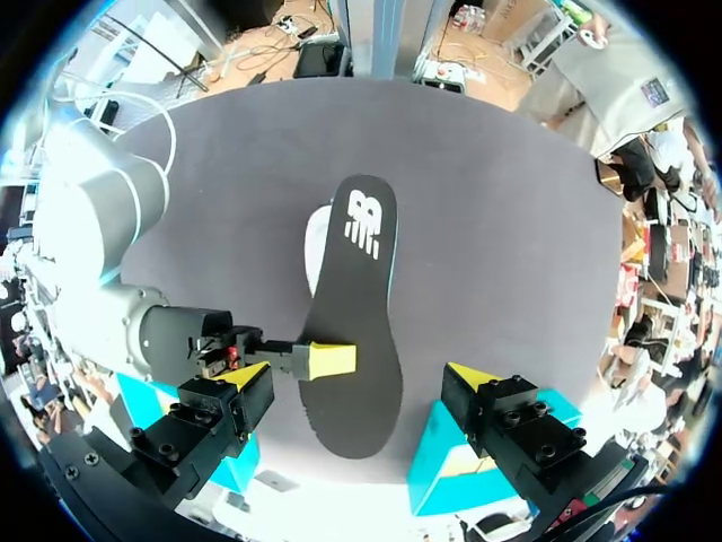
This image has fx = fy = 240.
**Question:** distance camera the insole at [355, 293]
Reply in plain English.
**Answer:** It's roughly 177 millimetres from the lens.

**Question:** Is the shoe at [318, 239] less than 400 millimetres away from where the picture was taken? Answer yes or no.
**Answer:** Yes.

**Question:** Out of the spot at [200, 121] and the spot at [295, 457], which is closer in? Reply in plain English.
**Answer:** Should be the spot at [200, 121].

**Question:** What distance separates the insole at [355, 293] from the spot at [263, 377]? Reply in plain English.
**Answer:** Just about 96 millimetres.

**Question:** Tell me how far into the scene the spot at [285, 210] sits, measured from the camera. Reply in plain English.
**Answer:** Roughly 399 millimetres from the viewpoint.

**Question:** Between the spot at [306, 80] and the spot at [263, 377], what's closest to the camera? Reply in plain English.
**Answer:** I'd say the spot at [263, 377].

